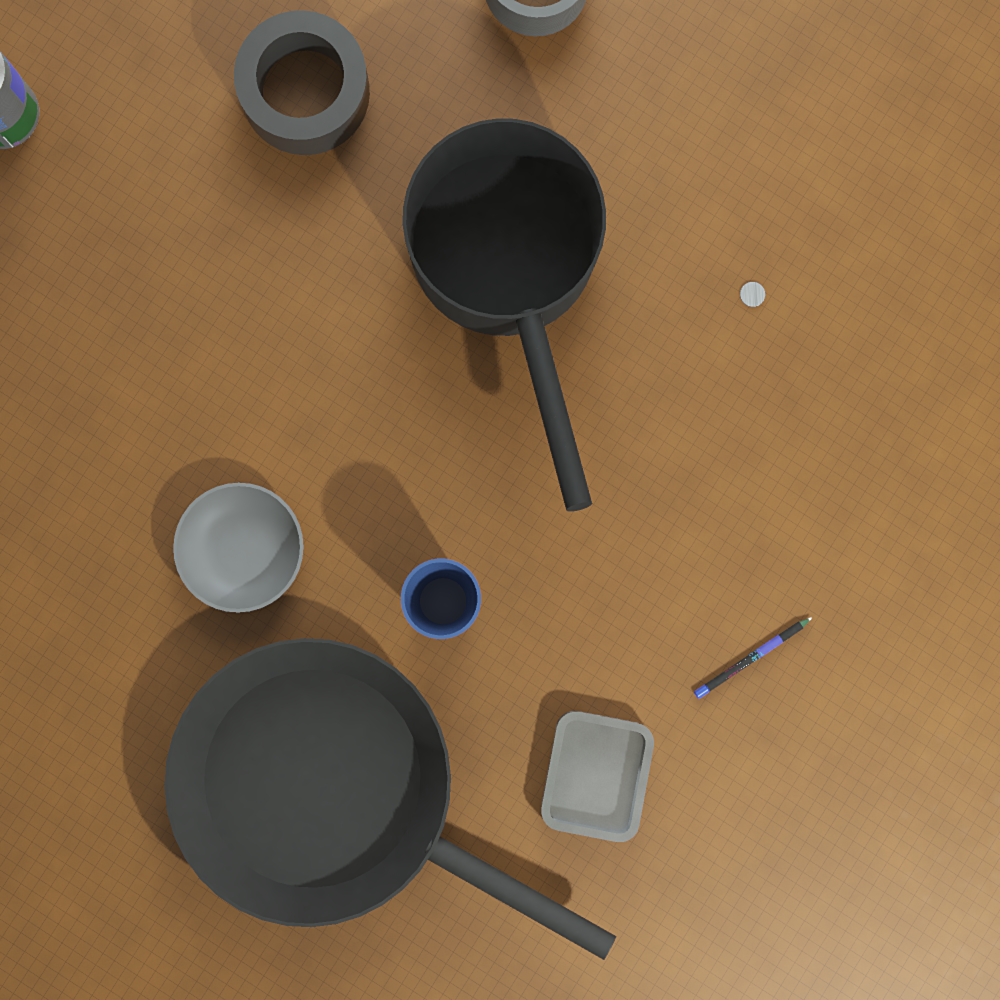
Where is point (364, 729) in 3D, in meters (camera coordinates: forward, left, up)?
(1.520, 0.117, -0.198)

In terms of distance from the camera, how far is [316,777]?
4.975ft

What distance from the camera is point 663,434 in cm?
154.8

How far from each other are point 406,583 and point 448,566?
0.135 ft

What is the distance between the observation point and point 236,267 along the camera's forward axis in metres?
1.556

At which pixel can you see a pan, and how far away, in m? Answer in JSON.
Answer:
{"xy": [324, 791], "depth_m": 1.516}

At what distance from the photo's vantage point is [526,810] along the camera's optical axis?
4.987 ft

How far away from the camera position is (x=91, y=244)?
5.106 ft

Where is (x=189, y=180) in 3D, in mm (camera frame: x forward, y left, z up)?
(1562, 275, 283)

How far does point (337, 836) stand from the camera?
1513 mm

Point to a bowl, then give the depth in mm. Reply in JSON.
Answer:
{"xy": [238, 547], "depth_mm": 1532}

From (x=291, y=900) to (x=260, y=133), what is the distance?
2.179 feet

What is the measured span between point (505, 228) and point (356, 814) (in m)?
0.528

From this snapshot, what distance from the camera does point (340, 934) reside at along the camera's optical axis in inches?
59.44

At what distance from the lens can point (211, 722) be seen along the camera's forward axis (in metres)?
1.510

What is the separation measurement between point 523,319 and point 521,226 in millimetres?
134
